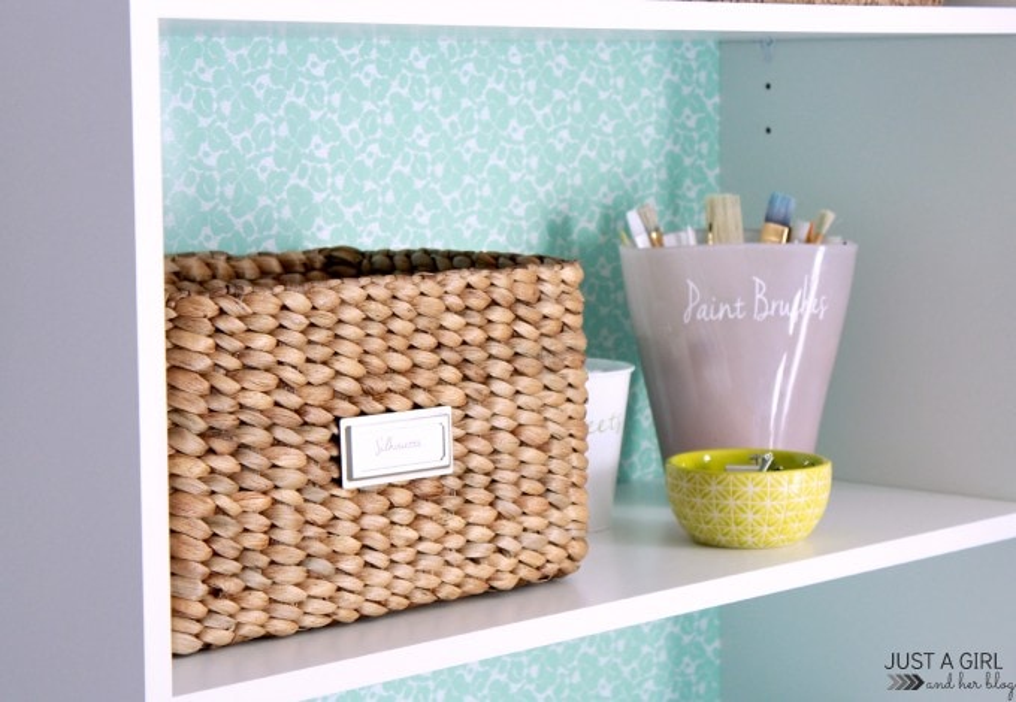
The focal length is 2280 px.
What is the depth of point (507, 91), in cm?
193.8
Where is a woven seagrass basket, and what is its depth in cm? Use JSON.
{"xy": [354, 366], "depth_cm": 151.1}
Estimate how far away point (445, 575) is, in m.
1.57
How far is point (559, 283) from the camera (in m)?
1.61
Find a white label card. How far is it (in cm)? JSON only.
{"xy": [395, 447], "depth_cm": 153.2}
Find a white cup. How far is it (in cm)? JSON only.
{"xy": [604, 433], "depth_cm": 181.9}
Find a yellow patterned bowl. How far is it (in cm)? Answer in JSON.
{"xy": [747, 496], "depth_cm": 171.9}
